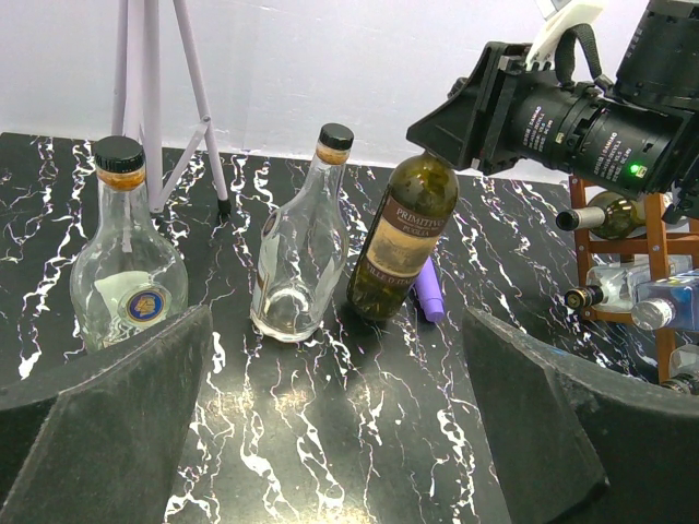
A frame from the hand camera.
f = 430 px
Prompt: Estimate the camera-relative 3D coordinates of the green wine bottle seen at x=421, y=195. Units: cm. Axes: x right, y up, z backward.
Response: (7.7, 6.8, -41.7)

